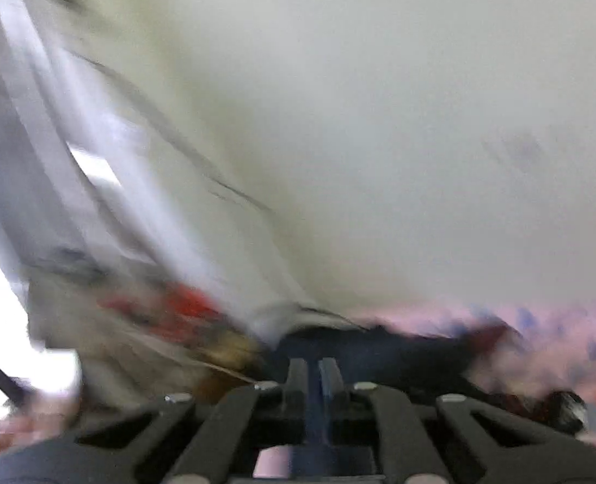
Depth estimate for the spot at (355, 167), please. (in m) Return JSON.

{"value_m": 0.582}

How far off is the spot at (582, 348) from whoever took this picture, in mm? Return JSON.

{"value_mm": 357}

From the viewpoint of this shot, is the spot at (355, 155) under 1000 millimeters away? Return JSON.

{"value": true}

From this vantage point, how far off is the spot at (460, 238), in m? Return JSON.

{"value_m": 0.508}

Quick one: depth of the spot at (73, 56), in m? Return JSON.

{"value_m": 0.826}

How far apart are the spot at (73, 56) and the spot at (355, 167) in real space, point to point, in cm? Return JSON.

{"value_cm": 78.8}

